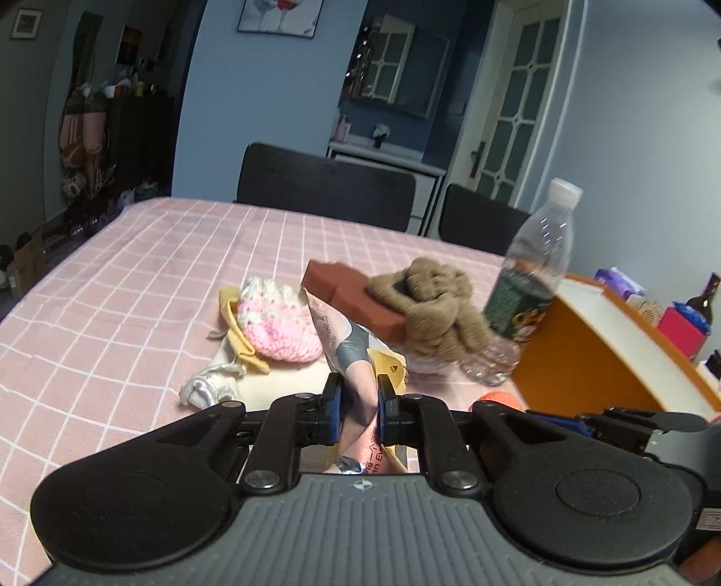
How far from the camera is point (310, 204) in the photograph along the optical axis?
0.74 meters

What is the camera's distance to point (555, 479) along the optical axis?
0.174 ft

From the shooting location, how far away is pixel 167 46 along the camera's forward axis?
2481mm

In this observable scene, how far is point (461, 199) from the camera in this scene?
0.86 m

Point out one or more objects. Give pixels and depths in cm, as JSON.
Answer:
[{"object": "red-brown sponge", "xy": [347, 293], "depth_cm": 31.9}, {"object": "yellow cloth", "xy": [239, 343], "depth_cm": 27.3}, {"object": "soft foil pouch", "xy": [356, 356], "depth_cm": 14.2}, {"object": "white cloth", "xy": [212, 383], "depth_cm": 22.7}, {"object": "pink checked tablecloth", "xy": [135, 289], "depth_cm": 33.3}, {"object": "brown plush toy", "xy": [433, 302], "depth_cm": 29.8}]

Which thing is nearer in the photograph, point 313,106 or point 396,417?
point 396,417

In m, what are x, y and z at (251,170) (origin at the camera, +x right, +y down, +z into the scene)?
(-0.247, -0.295, 0.690)

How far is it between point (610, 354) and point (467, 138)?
2019 millimetres

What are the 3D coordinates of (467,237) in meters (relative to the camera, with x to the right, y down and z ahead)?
(0.288, -0.174, 0.873)

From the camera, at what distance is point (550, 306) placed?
32.1 centimetres

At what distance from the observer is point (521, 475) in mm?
56

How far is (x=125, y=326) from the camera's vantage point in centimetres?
27.9

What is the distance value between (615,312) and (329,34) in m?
1.93

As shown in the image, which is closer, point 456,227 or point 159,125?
point 456,227

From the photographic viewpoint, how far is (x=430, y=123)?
7.629ft

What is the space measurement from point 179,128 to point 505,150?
190.2 centimetres

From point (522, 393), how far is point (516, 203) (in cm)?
125.7

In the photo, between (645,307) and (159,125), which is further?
(159,125)
